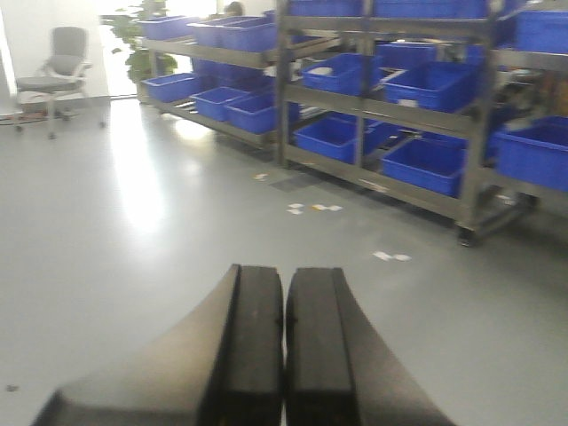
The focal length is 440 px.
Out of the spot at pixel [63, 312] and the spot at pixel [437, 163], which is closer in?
The spot at pixel [63, 312].

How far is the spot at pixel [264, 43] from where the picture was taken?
9.2 feet.

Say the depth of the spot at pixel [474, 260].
6.1 feet.

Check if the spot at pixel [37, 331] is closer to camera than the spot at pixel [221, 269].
Yes.

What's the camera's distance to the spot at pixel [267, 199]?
8.1 feet.

